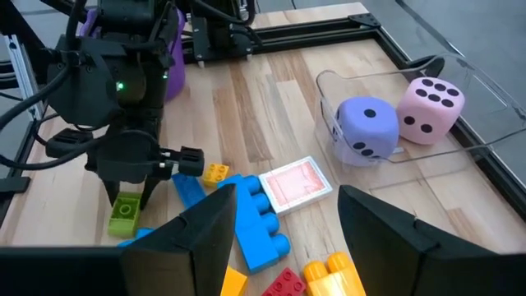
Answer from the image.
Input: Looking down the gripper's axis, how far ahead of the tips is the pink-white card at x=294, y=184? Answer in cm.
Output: 25.1cm from the fingertips.
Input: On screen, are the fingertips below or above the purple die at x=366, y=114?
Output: The fingertips appear below the purple die at x=366, y=114 in the photo.
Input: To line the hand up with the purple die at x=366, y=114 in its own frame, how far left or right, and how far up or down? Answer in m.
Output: Aligning the claw with the purple die at x=366, y=114 in the end effector's frame takes 0.136m right and 0.033m down.
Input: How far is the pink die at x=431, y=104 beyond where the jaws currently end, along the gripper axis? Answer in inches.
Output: 11.8in more.
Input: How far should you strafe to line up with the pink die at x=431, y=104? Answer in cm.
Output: 24.0cm right, roughly.
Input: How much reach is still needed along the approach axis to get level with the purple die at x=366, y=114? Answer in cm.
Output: Estimated 28.0cm.
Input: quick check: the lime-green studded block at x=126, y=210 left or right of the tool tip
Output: For the lime-green studded block at x=126, y=210, it's left.
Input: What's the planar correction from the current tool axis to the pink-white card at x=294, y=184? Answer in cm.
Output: In the gripper's frame, pointing the fingers straight at the pink-white card at x=294, y=184 calls for a shift of 3.4cm right and 13.0cm down.
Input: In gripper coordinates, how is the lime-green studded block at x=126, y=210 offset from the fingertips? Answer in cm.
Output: Move the gripper 20.2cm left, 15.6cm down and 22.1cm forward.
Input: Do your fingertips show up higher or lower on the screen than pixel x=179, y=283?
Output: In the photo, the fingertips appear higher than pixel x=179, y=283.
